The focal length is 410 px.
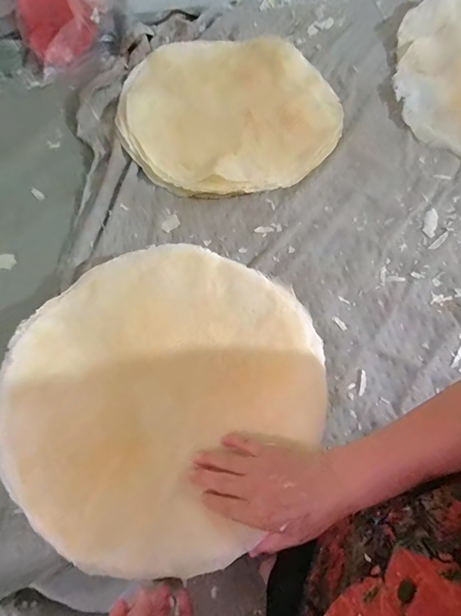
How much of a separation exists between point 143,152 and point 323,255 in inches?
13.78

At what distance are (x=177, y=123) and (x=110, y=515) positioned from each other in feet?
2.035

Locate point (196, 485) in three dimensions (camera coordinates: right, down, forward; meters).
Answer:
(-0.037, 0.194, 0.447)

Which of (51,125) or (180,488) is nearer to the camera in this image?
(180,488)

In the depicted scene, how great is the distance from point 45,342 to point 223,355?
0.218 m

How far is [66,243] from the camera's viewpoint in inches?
24.95

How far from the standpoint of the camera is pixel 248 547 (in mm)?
416

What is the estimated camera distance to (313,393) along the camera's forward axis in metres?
0.488

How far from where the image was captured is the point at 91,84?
74.6 centimetres

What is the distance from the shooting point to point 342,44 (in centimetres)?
84.3

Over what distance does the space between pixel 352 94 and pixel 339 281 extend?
0.410 metres

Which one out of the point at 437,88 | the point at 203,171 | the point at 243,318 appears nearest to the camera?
the point at 243,318

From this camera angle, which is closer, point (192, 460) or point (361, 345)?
point (192, 460)

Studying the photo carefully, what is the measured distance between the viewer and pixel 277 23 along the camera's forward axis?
0.876 m

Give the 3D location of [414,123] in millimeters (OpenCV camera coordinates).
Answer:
(341, -341, 759)

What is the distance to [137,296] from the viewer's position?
0.542m

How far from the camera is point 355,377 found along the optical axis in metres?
0.566

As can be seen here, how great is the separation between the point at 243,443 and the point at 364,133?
61.2cm

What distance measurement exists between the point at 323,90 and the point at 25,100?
558 millimetres

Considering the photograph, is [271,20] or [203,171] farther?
[271,20]

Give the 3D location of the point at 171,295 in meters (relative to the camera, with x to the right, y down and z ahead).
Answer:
(-0.079, -0.017, 0.549)

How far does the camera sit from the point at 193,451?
0.465 metres

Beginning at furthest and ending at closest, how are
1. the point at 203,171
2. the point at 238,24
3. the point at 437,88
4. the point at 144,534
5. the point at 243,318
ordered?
1. the point at 238,24
2. the point at 437,88
3. the point at 203,171
4. the point at 243,318
5. the point at 144,534
